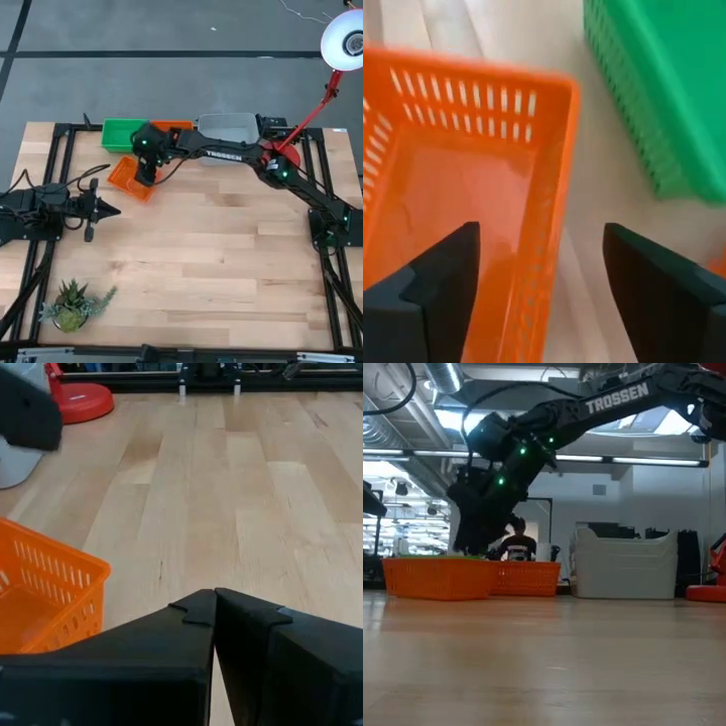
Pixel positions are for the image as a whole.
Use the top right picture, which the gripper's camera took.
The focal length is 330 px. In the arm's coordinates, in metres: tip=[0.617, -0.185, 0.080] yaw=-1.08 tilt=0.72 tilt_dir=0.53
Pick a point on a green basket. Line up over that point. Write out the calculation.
Green basket: pixel (713, 91)
Spot straight below the gripper: (536, 257)
Gap right in the image: about 0.122 m
Gap up in the image: about 0.112 m
Image right, in the arm's axes = (cos(yaw), sin(yaw)) = (cos(-1.08), sin(-1.08)) = (0.471, -0.882)
Image up, in the arm's axes = (-sin(yaw), cos(yaw)) = (0.882, 0.471)
Move = gap right * image right + gap up * image up = 0.122 * (0.471, -0.882) + 0.112 * (0.882, 0.471) = (0.156, -0.055) m
Target = tip + move = (0.617, -0.185) + (0.156, -0.055) = (0.773, -0.240) m
Length of the move = sqrt(0.156^2 + (-0.055)^2) = 0.165 m
Lined up already (within 0.02 m)? 0.165 >= 0.02, so no
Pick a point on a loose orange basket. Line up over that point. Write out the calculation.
Loose orange basket: pixel (416, 191)
Spot straight below the gripper: (536, 257)
Gap right in the image: about -0.070 m
Gap up in the image: about 0.042 m
Image right, in the arm's axes = (cos(yaw), sin(yaw)) = (cos(-1.08), sin(-1.08)) = (0.471, -0.882)
Image up, in the arm's axes = (-sin(yaw), cos(yaw)) = (0.882, 0.471)
Move = gap right * image right + gap up * image up = -0.070 * (0.471, -0.882) + 0.042 * (0.882, 0.471) = (0.004, 0.082) m
Target = tip + move = (0.617, -0.185) + (0.004, 0.082) = (0.621, -0.103) m
Length of the move = sqrt(0.004^2 + 0.082^2) = 0.082 m
Lined up already (within 0.02 m)? 0.082 >= 0.02, so no
